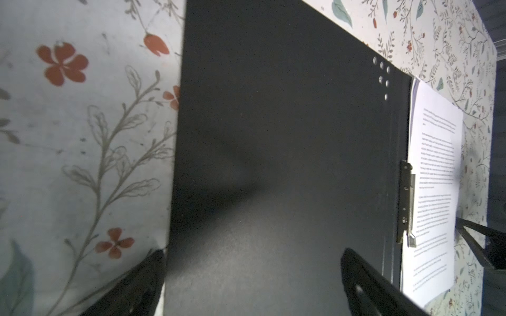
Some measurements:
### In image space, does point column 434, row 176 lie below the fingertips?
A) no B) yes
A

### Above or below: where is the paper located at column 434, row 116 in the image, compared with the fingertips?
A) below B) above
B

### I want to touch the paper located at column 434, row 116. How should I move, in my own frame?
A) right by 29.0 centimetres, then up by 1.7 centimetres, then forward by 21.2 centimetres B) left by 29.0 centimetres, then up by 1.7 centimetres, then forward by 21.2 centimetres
A

